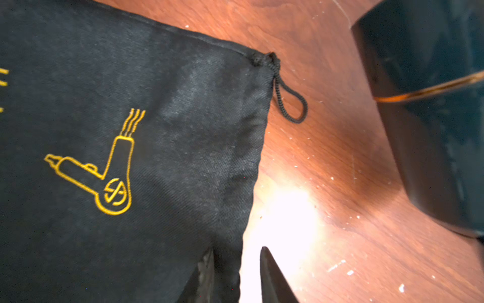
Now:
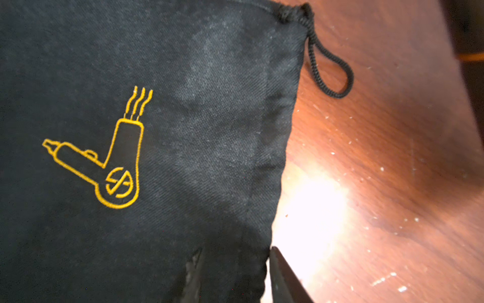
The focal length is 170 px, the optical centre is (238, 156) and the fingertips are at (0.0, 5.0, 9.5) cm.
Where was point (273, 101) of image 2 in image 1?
[247, 121]
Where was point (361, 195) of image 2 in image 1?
[317, 199]
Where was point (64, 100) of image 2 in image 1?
[67, 120]
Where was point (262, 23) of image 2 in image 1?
[239, 64]
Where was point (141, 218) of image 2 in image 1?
[134, 223]
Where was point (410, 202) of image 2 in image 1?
[353, 203]
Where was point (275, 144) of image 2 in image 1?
[248, 156]
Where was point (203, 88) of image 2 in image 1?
[186, 108]
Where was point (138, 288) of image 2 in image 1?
[133, 285]
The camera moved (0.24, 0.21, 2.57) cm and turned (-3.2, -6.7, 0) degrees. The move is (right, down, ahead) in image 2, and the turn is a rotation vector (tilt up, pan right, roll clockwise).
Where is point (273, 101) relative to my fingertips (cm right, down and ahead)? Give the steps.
In image 1: (247, 121)
Lens distortion: small, but non-square pixels can throw off triangulation
Estimated depth ≈ 10.5 cm
Right of the camera ≈ 2.2 cm
Down from the camera ≈ -3.2 cm
Offset = (right, down, depth) - fingertips = (2.2, -3.2, 10.5) - (0.0, 5.0, 9.5) = (2.2, -8.2, 1.0) cm
Between the fingers? no
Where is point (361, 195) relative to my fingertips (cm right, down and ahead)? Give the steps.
In image 1: (317, 199)
Lens distortion: small
Without the rotation = (317, 199) rotated by (3.2, 6.7, 0) degrees = (341, 191)
Disparity in x = 341 - 361 = -20 px
Pixels from centre = 341 - 238 = 103 px
Depth = (focal length * move right - pixels from centre * move ahead) / disparity = (170 * 0.24 - 103 * 2.57) / (-20) = (40.8 - 264.71) / (-20) = -223.91 / (-20) = 11.2 cm
Right of the camera ≈ 8.1 cm
Down from the camera ≈ 2.4 cm
Offset = (right, down, depth) - fingertips = (8.1, 2.4, 11.2) - (0.0, 5.0, 9.5) = (8.1, -2.6, 1.7) cm
Between the fingers? no
